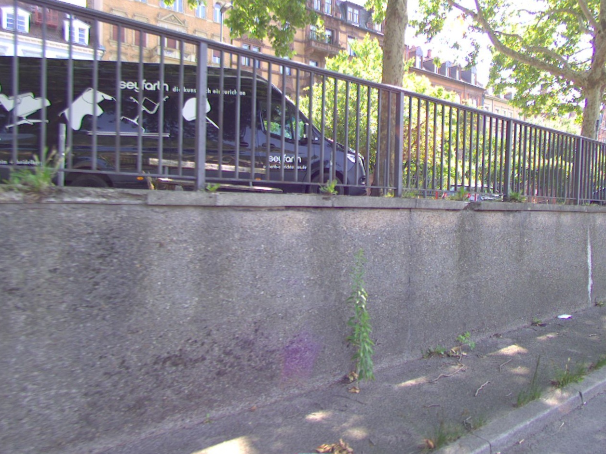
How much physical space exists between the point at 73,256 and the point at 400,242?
8.69 ft

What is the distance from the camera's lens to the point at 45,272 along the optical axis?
2.58m

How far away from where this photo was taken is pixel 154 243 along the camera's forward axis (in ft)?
9.59

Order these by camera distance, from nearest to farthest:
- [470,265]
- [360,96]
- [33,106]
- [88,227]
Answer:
[88,227] → [360,96] → [470,265] → [33,106]

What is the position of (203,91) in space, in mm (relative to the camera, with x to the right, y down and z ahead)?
(-649, -858, 3157)

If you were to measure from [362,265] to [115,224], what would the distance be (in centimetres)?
199

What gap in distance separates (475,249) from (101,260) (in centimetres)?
370

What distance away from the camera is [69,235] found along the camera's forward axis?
2.64m

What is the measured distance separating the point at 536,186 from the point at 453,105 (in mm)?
2021

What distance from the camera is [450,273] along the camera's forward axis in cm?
470

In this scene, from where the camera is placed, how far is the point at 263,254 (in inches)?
134

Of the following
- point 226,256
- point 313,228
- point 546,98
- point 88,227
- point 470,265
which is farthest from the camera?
point 546,98

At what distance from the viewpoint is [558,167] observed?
642 centimetres

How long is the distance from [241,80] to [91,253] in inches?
59.5

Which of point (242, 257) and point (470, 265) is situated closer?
point (242, 257)

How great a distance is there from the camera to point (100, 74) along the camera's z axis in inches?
111

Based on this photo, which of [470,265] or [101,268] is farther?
[470,265]

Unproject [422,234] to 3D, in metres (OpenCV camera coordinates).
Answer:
(1.12, 0.07, 4.44)

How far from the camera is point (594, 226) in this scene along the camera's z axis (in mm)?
6782

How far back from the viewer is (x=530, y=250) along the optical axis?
5672mm

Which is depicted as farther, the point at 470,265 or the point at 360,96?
the point at 470,265

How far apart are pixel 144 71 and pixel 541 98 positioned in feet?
86.2

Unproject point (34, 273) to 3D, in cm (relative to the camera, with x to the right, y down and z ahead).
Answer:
(-138, 23, 254)
